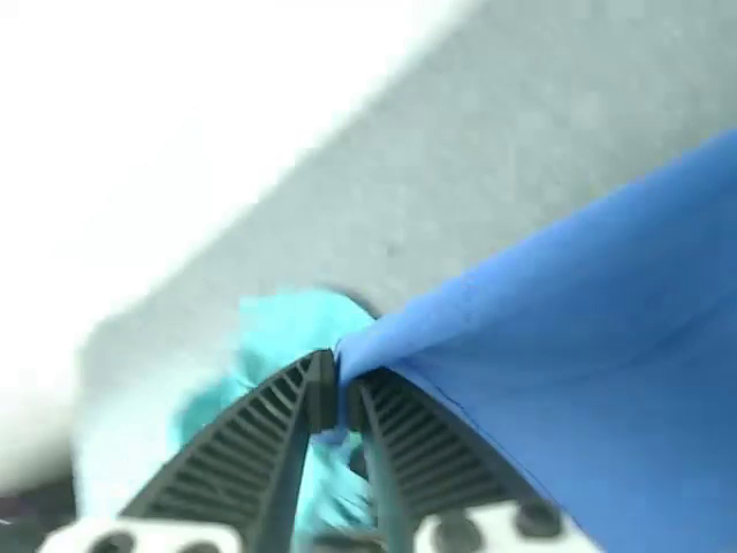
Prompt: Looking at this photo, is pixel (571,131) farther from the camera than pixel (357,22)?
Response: no

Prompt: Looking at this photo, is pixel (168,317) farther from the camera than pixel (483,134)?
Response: yes

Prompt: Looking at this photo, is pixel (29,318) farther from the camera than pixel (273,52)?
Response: yes

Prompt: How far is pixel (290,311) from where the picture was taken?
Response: 43 cm

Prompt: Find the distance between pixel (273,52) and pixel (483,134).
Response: 19 cm

